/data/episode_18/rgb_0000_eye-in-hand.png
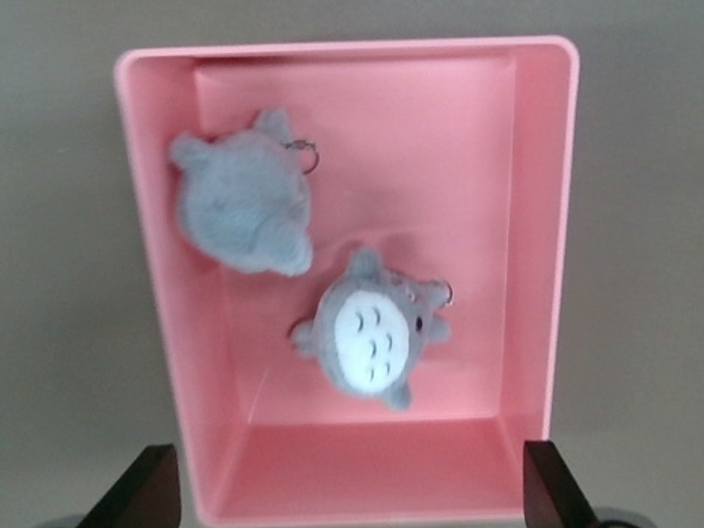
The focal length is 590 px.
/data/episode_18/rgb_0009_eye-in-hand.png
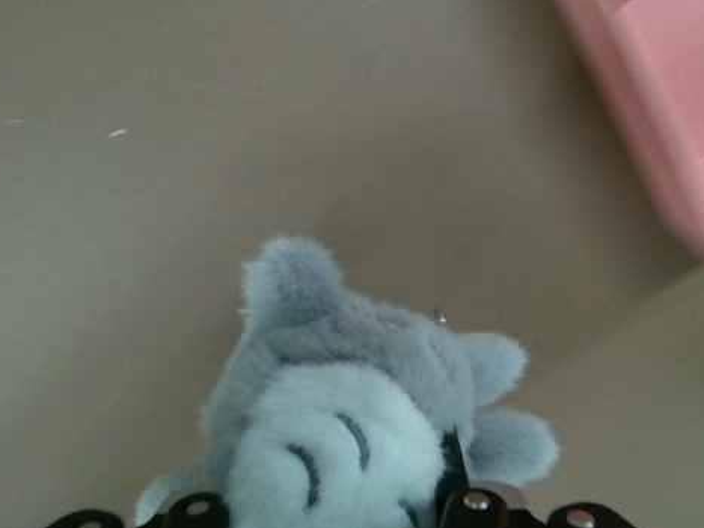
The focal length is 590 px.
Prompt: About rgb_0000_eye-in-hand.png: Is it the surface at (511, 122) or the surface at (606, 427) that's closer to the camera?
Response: surface at (511, 122)

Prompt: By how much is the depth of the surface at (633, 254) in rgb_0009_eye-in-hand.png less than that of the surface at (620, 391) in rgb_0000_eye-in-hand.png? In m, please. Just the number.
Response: 0.077

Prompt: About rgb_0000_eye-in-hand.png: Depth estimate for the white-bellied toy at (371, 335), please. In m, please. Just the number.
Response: 0.392

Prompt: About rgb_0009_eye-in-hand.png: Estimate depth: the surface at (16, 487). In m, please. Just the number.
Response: 0.492

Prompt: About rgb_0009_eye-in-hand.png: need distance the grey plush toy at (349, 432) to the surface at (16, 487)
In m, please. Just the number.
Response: 0.473

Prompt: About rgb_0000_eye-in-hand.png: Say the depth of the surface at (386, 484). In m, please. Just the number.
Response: 0.443

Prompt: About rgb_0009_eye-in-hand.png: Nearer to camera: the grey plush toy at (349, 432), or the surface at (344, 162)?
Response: grey plush toy at (349, 432)

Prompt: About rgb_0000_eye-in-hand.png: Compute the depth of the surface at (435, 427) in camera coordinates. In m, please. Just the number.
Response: 0.493

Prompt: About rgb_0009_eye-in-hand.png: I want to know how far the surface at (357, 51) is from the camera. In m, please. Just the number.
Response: 0.365

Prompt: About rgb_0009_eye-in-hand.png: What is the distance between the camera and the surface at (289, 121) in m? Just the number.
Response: 0.382

